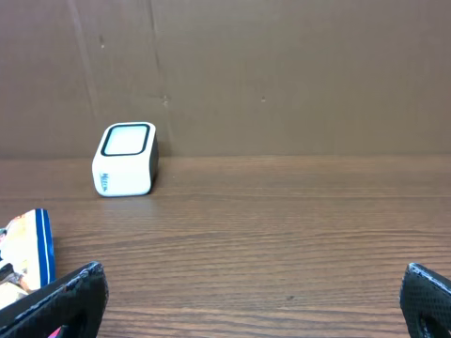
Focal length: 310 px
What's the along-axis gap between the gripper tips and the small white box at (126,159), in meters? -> 0.373 m
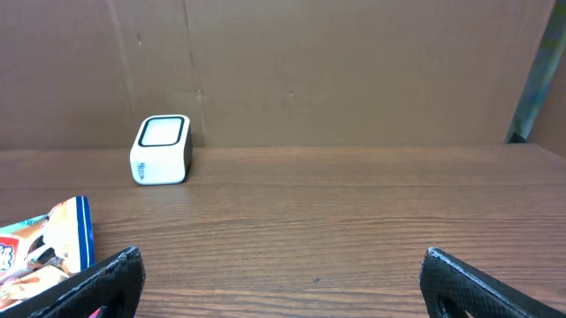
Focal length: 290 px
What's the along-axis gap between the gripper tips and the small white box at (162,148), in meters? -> 0.375 m
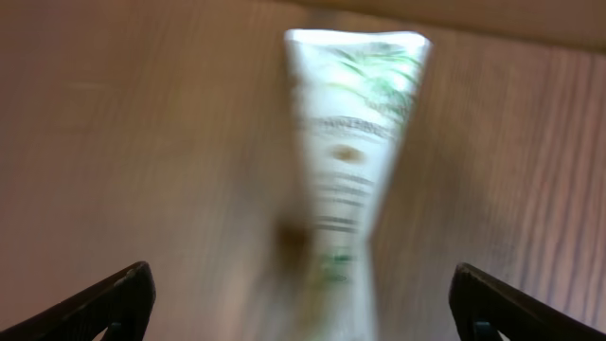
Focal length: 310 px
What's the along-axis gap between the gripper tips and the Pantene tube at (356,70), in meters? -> 0.089 m
